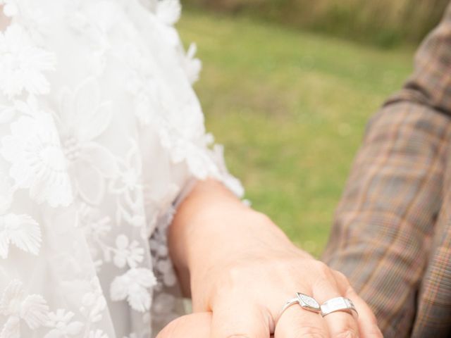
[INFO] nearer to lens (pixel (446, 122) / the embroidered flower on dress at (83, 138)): embroidered flower on dress at (83, 138)
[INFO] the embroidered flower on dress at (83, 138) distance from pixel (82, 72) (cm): 4.6
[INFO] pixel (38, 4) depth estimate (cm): 71.9
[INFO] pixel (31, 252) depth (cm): 65.6
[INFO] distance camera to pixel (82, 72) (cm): 72.1
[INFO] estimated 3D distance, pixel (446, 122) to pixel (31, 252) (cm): 43.6
